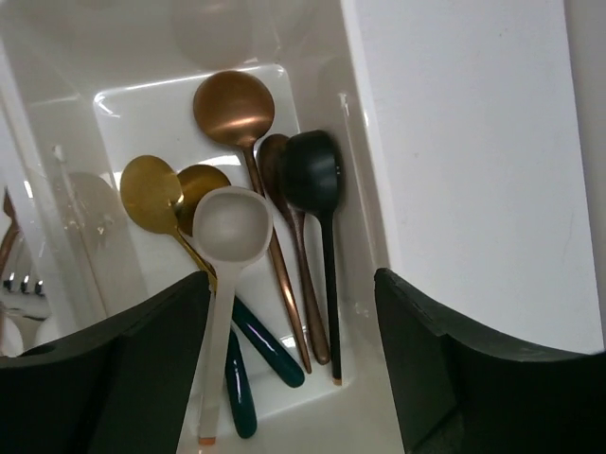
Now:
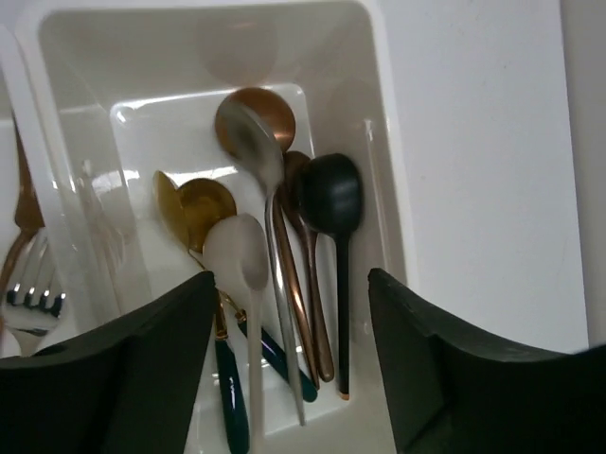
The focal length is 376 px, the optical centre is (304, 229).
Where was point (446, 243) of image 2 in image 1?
[439, 222]
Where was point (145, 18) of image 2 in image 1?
out of view
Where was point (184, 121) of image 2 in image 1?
[165, 107]
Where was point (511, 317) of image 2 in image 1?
[511, 295]
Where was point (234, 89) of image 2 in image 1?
[211, 73]
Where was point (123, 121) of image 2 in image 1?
[106, 110]
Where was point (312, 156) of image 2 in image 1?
[297, 138]
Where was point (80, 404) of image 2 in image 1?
on the gripper
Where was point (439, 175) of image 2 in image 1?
[430, 152]
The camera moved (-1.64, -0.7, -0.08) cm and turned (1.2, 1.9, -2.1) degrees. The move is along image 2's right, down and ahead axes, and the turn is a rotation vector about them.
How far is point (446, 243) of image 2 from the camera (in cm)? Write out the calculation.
Same point in image 1: (439, 222)
Lens distortion: small
Without the rotation = (439, 222) rotated by (-1.2, -1.9, 2.1) degrees = (425, 235)
Shift in x = 425 - 446 = -21 px
Pixels from centre = 425 - 304 = 121 px
Depth = (focal length · move right - pixels from centre · move ahead) / shift = (376 · (-1.64) - 121 · (-0.08)) / (-21) = (-616.64 - (-9.68)) / (-21) = -606.96 / (-21) = 28.9 cm
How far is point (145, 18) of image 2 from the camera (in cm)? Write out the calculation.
Same point in image 1: out of view, so can't triangulate
Depth by eye ≈ 14.1 cm
